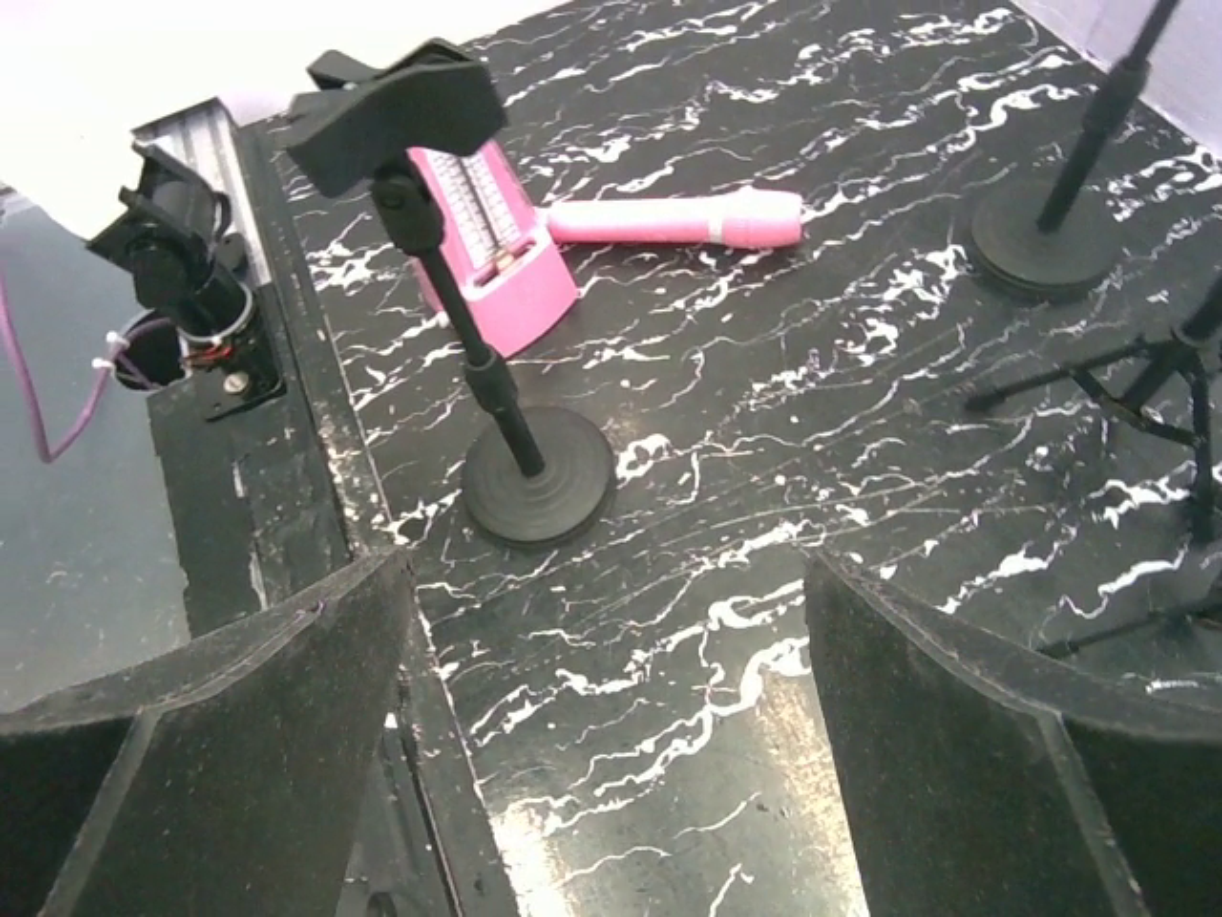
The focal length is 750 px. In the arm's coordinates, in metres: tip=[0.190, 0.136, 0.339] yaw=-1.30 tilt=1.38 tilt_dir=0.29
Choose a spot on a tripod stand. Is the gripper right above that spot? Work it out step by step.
Tripod stand: pixel (1177, 354)
Going straight down, the gripper lands at: (676, 776)
Error right in the picture ≈ 0.293 m
Error up in the picture ≈ 0.204 m
Picture right, in the arm's axes = (cos(yaw), sin(yaw)) = (cos(-1.30), sin(-1.30)) = (0.267, -0.964)
Picture up, in the arm's axes = (-sin(yaw), cos(yaw)) = (0.964, 0.267)
Move = error right × picture right + error up × picture up = 0.293 × (0.267, -0.964) + 0.204 × (0.964, 0.267) = (0.275, -0.228) m
New position = tip + move = (0.190, 0.136) + (0.275, -0.228) = (0.465, -0.092) m
Length of the move = √(0.275² + (-0.228)²) = 0.357 m
Lined up (within 0.02 m)? 0.357 ≥ 0.02, so no
